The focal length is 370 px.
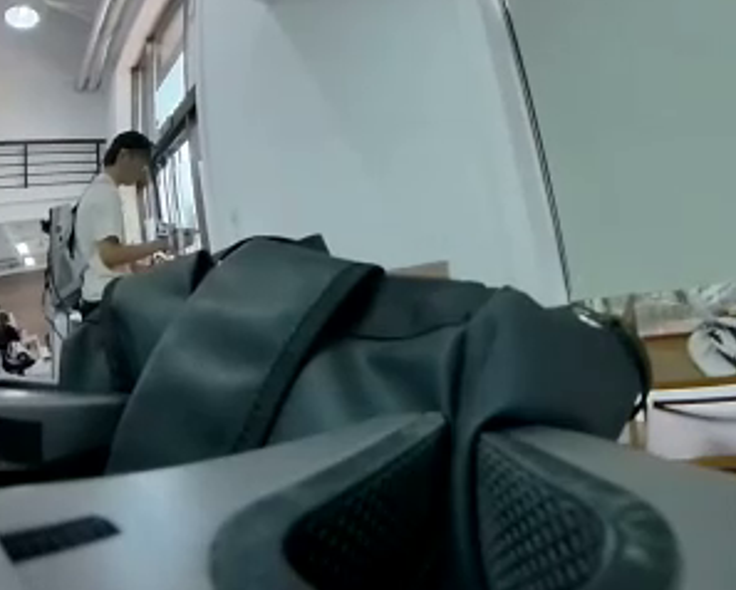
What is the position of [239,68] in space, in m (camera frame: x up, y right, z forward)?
(1.442, -0.911, 2.193)

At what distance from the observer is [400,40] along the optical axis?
4.295 ft

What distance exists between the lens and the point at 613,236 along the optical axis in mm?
1101

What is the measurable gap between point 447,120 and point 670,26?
2.835 feet

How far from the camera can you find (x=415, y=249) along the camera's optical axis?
150.3 cm

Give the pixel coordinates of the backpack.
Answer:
[365, 318]

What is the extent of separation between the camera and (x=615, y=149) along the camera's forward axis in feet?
3.320

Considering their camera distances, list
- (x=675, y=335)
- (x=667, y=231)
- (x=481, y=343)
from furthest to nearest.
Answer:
1. (x=667, y=231)
2. (x=675, y=335)
3. (x=481, y=343)

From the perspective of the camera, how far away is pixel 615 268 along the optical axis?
1.124 meters

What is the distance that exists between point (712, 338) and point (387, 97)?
1.430m

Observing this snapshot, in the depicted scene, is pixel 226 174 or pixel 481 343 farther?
pixel 226 174

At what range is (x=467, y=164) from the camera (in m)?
1.242

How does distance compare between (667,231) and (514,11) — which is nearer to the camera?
(667,231)

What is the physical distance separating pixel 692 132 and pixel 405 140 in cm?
106.3

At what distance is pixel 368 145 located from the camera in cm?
155.3

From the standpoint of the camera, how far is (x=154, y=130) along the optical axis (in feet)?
14.695

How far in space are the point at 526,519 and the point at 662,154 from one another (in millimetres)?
1322

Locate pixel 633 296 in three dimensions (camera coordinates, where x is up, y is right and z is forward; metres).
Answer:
(-0.032, 0.913, 1.098)
